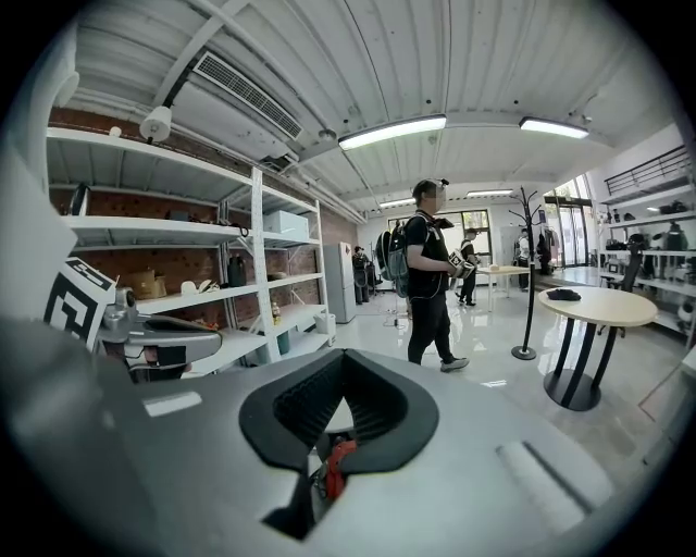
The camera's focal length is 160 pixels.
Where in the image do you see a standing person, and how far from the camera (in feet)? Write skip for anything that's not in the picture. (426, 271), 3 ft
